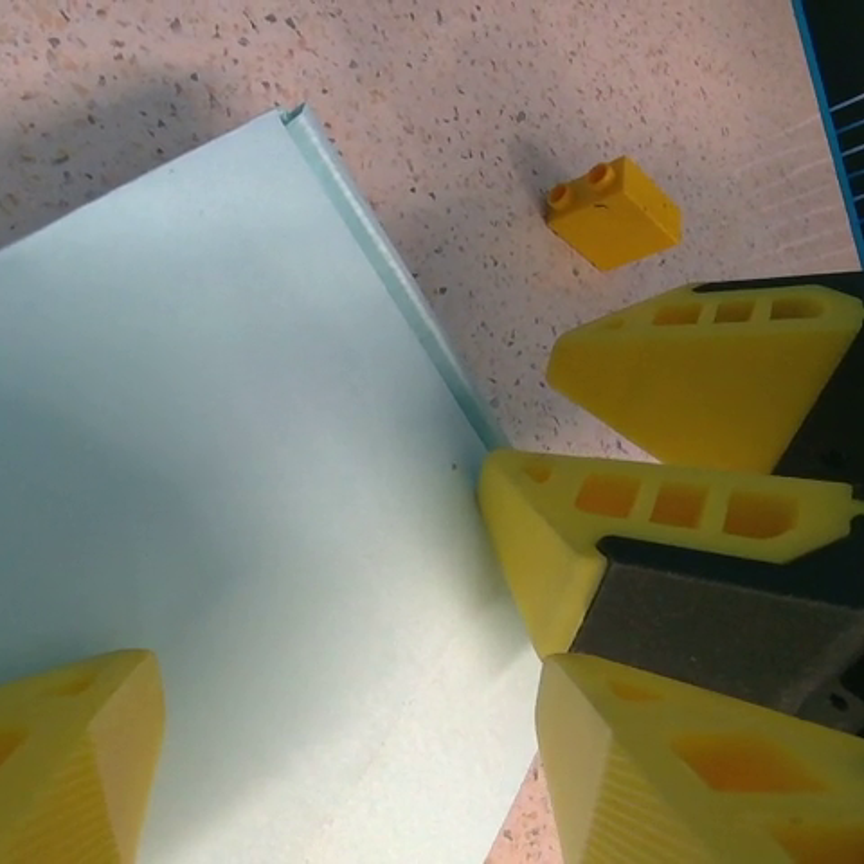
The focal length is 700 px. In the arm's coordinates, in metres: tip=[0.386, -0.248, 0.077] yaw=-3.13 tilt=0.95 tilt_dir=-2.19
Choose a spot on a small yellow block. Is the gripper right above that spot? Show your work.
Small yellow block: at (612, 215)
Spot straight below the gripper: (265, 676)
Gap right in the image ≈ 0.152 m
Gap up in the image ≈ 0.145 m
Image right, in the arm's axes = (cos(yaw), sin(yaw)) = (cos(-3.13), sin(-3.13)) = (-1.000, -0.012)
Image up, in the arm's axes = (-sin(yaw), cos(yaw)) = (0.012, -1.000)
Move = gap right × image right + gap up × image up = 0.152 × (-1.000, -0.012) + 0.145 × (0.012, -1.000) = (-0.150, -0.147) m
New position = tip + move = (0.386, -0.248) + (-0.150, -0.147) = (0.236, -0.395) m
Length of the move = √((-0.150)² + (-0.147)²) = 0.210 m
Lined up (within 0.02 m)? 0.210 ≥ 0.02, so no
